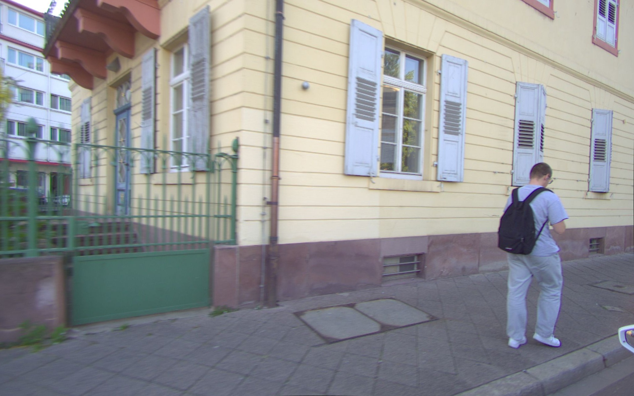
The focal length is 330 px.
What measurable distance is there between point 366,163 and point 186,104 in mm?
2643

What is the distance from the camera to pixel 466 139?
5.92 metres

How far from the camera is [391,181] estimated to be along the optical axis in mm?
4988

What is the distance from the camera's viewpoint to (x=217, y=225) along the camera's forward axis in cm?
406

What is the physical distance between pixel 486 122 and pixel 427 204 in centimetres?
215

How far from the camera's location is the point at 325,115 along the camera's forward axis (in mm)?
4368

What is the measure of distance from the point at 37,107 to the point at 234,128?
3453 centimetres

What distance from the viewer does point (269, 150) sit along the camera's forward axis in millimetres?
4004

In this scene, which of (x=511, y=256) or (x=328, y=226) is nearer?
(x=511, y=256)

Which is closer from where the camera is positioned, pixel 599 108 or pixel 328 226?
pixel 328 226

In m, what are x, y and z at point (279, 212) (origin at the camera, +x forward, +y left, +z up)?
(4.08, 0.51, -0.14)

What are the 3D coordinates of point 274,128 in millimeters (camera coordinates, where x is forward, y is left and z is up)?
(3900, 541, 827)

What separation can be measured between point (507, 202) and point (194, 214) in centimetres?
376

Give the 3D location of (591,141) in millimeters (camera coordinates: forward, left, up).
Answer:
(8390, -7026, 1471)

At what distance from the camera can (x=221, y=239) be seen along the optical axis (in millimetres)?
3853

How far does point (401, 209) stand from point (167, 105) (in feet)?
14.0

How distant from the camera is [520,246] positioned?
296 centimetres

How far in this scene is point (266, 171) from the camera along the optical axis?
3.99 metres

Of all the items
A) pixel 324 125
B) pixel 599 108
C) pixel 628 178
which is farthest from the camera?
pixel 628 178

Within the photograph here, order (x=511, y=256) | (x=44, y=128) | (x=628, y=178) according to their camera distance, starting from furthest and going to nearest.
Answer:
(x=44, y=128) > (x=628, y=178) > (x=511, y=256)

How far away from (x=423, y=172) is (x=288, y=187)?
102 inches

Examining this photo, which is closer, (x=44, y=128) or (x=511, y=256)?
(x=511, y=256)

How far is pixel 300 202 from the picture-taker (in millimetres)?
4239
